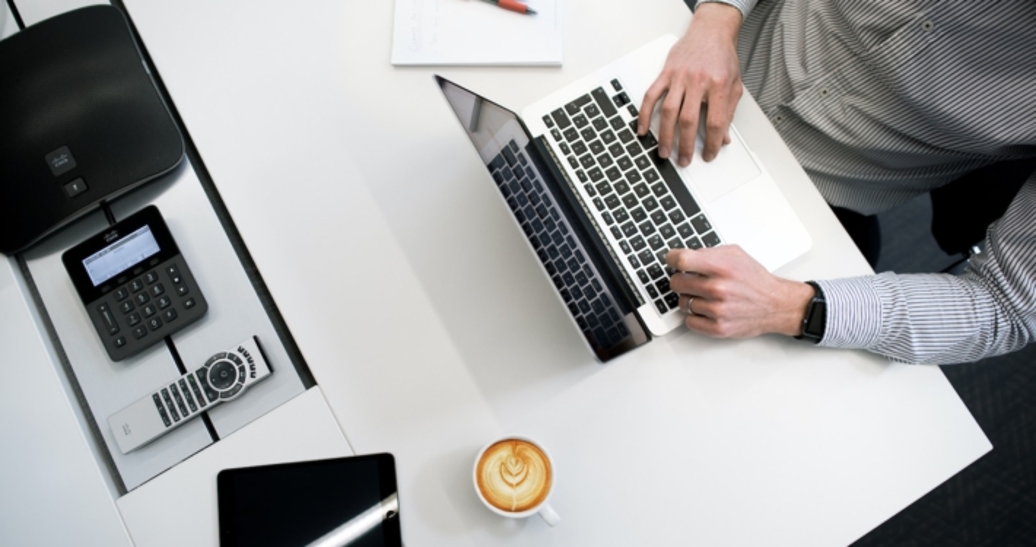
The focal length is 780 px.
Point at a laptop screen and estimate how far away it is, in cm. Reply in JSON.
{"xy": [546, 222], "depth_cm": 83.8}
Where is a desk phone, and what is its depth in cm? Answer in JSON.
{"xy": [134, 283], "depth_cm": 91.8}
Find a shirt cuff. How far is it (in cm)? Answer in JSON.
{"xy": [852, 312], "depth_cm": 85.2}
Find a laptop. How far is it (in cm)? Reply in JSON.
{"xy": [620, 199], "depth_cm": 88.0}
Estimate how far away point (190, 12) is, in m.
0.983
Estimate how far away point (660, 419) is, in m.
0.872
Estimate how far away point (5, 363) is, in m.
0.908
